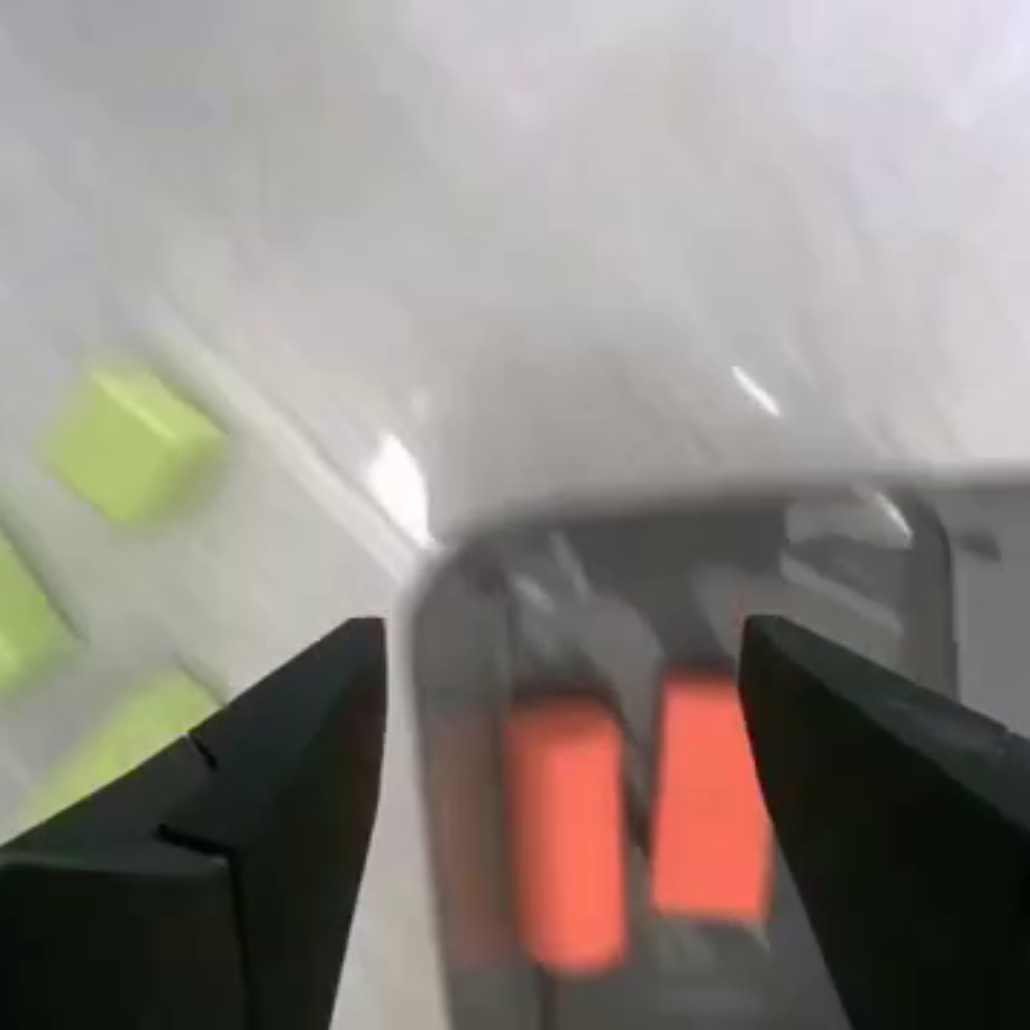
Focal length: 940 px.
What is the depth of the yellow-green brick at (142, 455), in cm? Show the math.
Real size ≈ 3.5 cm
Endpoints: (76, 402), (187, 491)
Size in the image = √((187 − 76)² + (491 − 402)²) = 142 px
Depth = focal length × real size / size in the image = 940 × 3.5 / 142 = 23.2 cm
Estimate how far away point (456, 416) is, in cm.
25.6
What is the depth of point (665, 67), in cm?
23.9
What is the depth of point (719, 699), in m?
0.233
